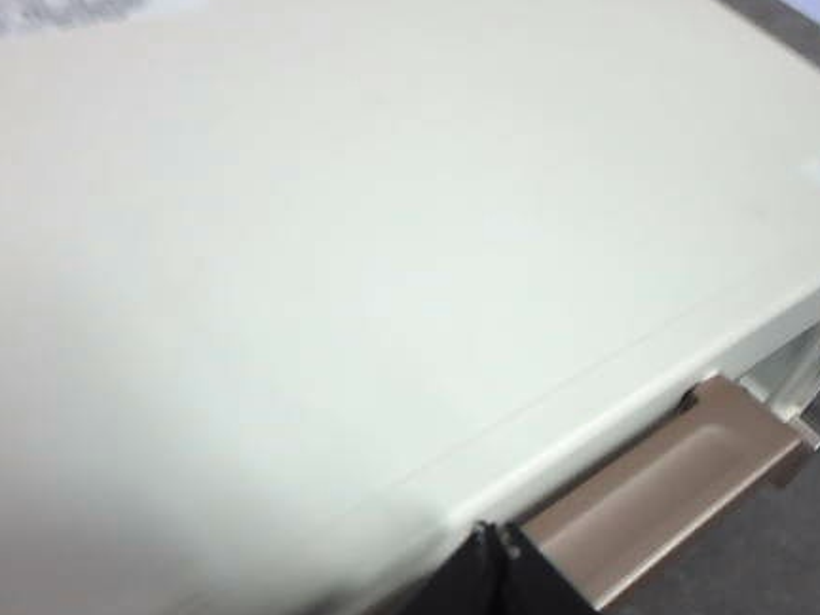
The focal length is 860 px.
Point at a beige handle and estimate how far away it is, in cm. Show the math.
Location: (691, 483)
Opposite edges: (634, 446), (700, 527)
Size in the image = √((700 − 634)² + (527 − 446)²) = 104 px
Physical size ≈ 2.3 cm
Depth = focal length × physical size / size in the image = 860 × 2.3 / 104 = 19.0 cm
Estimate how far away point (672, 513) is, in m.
0.186
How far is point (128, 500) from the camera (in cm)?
15.0
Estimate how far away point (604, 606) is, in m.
0.169
